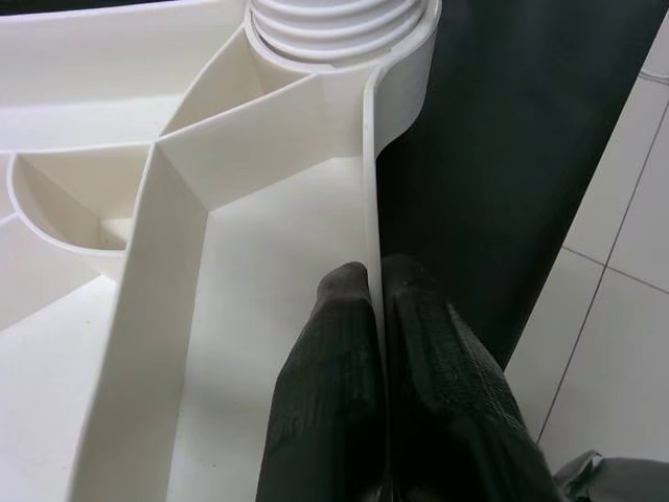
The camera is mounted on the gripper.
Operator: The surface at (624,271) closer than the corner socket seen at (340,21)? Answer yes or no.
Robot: no
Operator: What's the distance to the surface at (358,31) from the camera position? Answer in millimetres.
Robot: 123 mm.
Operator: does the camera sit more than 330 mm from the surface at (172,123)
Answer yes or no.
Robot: no
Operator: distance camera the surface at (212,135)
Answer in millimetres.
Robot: About 142 mm.
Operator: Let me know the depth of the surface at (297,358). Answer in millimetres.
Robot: Looks like 67 mm.
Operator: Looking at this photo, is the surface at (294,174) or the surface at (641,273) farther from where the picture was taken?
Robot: My answer is the surface at (641,273).
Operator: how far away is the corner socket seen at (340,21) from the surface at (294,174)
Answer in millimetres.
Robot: It's about 60 mm.
